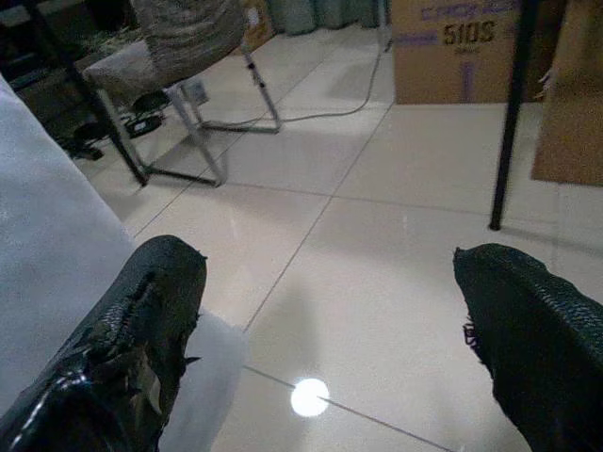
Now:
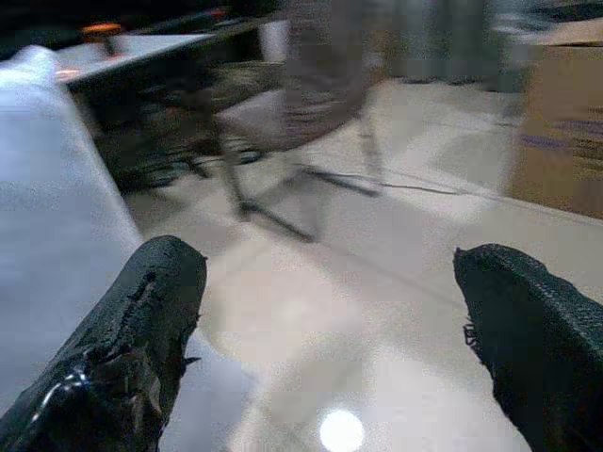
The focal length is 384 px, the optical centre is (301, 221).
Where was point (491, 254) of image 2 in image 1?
on the gripper
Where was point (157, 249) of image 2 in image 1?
on the gripper
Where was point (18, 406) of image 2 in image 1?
on the gripper
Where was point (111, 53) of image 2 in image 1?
out of view
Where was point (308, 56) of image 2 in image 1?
out of view
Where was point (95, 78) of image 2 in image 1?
out of view
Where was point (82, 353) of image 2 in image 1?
on the gripper
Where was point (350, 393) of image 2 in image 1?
[279, 302]
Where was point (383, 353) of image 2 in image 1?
[306, 258]
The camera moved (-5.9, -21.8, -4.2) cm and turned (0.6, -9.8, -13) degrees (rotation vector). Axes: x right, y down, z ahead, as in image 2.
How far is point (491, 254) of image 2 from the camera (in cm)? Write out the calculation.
In image 1: it moves with the camera, so can't triangulate
Depth ≈ 8.6 cm
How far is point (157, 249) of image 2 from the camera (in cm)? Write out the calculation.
In image 1: it moves with the camera, so can't triangulate
Depth ≈ 8.8 cm
